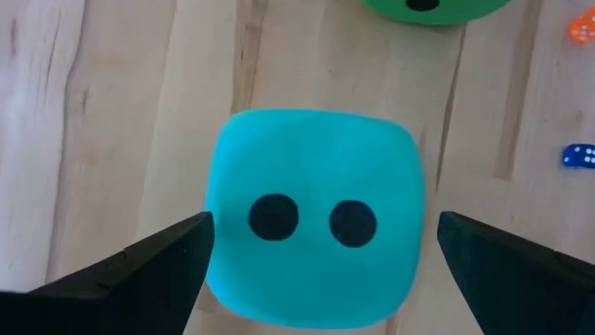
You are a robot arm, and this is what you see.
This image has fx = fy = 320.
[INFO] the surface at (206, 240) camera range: 10.0 centimeters
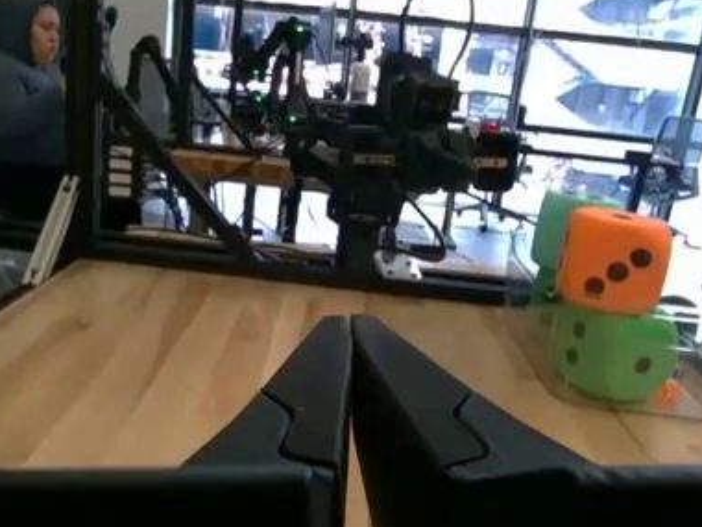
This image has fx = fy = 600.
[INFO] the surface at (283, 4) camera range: 441.7 centimeters
